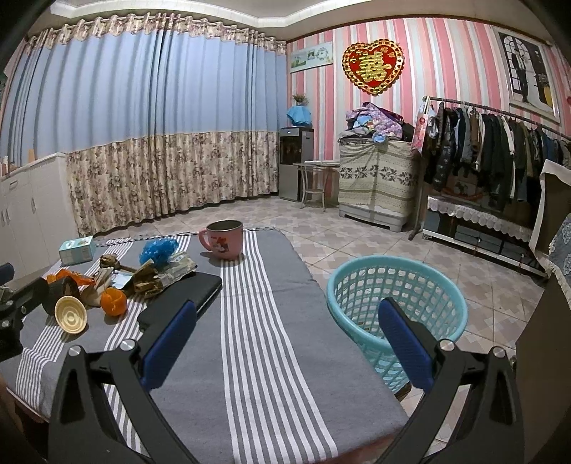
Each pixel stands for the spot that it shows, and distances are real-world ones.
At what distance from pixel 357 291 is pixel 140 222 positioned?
8.187 ft

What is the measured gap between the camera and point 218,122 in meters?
2.388

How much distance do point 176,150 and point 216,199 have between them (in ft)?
2.726

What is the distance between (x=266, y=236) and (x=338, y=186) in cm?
222.6

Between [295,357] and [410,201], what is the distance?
81.28 inches

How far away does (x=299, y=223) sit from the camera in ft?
6.971

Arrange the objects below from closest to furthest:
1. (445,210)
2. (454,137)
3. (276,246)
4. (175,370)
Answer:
1. (175,370)
2. (276,246)
3. (454,137)
4. (445,210)

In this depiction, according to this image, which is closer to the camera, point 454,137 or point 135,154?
point 454,137

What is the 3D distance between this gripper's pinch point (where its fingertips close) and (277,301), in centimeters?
20.9

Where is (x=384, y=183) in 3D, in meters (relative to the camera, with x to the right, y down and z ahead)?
(0.914, -0.466, 1.877)

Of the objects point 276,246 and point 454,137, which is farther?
point 454,137

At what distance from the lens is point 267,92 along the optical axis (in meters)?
2.658

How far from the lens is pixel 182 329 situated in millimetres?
88

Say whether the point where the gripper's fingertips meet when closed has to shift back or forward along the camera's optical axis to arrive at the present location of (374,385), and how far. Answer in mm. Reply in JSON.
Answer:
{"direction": "forward", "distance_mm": 50}

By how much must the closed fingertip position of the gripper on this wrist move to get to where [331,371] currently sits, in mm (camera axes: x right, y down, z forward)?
(48, 115, 76)

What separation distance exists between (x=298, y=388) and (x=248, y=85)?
3.152 metres

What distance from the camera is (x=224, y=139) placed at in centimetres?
252.2

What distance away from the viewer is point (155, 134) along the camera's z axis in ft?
6.181

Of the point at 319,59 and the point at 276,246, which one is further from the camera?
the point at 319,59

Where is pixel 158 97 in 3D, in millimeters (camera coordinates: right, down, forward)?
(-1389, -1471, 1750)

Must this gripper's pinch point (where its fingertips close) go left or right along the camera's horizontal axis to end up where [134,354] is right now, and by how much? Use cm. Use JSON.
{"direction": "left", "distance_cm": 5.6}

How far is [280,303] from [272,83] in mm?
3280

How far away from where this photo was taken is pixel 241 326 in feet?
0.895

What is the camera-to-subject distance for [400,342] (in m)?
0.079

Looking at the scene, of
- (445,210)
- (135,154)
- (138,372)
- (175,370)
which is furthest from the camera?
(135,154)

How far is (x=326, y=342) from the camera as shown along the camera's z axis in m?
0.248

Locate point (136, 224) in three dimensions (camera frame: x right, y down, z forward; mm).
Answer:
(-1701, -100, 2069)
